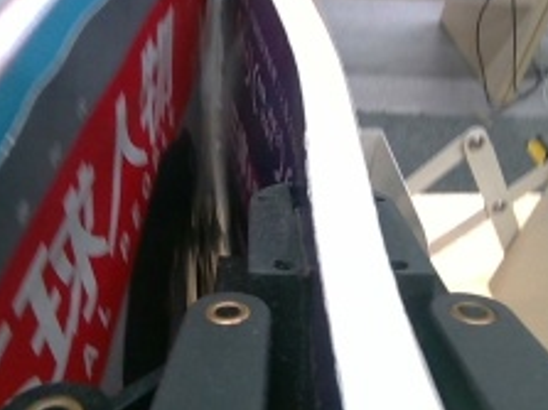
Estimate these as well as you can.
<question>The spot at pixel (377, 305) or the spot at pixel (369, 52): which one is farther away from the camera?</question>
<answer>The spot at pixel (369, 52).</answer>
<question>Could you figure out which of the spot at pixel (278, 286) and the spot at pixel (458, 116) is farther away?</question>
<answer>The spot at pixel (458, 116).</answer>
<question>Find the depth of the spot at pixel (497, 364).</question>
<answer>6.3 cm.</answer>
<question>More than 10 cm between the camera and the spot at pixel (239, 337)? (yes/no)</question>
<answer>No.</answer>
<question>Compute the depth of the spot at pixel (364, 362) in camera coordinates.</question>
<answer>6.1 cm.</answer>
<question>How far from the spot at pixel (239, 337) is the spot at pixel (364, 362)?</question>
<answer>1.6 cm.</answer>
